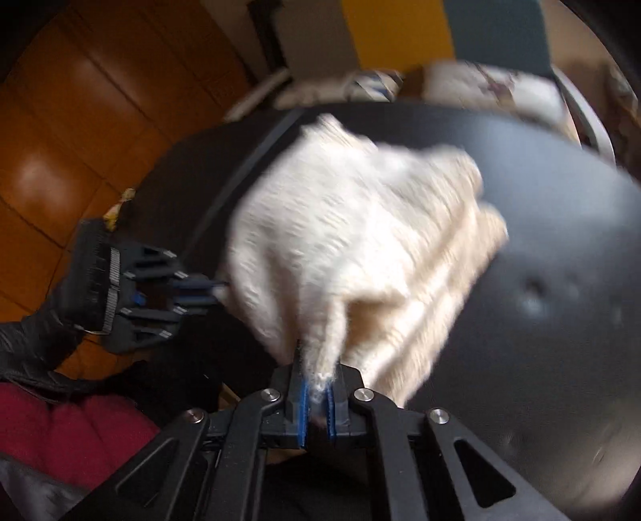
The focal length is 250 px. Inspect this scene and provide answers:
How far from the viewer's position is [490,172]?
0.567ft

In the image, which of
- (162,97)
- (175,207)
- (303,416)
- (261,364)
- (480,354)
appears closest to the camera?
(303,416)

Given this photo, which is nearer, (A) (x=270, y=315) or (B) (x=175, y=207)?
(A) (x=270, y=315)

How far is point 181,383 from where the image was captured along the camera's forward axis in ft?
0.71

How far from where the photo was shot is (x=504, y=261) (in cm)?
14.6

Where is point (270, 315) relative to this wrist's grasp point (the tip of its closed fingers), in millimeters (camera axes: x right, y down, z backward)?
(-26, -15, -4)

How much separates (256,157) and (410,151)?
0.666 feet

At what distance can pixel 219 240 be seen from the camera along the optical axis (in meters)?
0.27

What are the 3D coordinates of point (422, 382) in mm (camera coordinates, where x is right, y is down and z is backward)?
(71, 69, -142)

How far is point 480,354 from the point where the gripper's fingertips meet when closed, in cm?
11.1

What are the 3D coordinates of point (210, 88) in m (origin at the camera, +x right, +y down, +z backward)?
(-0.588, -1.056, -0.994)

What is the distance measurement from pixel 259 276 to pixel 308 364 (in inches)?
2.50

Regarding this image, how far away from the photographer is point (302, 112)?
1.039 feet

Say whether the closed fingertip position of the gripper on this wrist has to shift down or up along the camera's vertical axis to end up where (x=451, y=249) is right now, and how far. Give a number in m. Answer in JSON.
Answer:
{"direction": "up", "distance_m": 0.054}

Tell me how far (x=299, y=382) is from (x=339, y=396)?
0.02 metres

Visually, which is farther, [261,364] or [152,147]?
[152,147]

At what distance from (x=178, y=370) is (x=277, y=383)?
199 millimetres

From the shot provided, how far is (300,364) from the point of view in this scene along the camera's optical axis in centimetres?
9.8

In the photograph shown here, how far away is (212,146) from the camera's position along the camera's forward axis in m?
0.39

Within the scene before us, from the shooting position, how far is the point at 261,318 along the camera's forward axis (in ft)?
0.44

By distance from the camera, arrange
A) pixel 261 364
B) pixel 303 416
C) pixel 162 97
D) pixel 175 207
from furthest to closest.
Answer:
pixel 162 97 > pixel 175 207 > pixel 261 364 > pixel 303 416

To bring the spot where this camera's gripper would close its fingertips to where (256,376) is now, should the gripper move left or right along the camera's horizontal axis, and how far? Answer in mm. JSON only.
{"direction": "left", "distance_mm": 49}

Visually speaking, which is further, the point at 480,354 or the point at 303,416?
the point at 480,354

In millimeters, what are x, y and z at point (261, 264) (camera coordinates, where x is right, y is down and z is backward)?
(-31, -7, -140)

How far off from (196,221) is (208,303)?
177 millimetres

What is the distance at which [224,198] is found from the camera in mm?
296

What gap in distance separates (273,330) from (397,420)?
0.08m
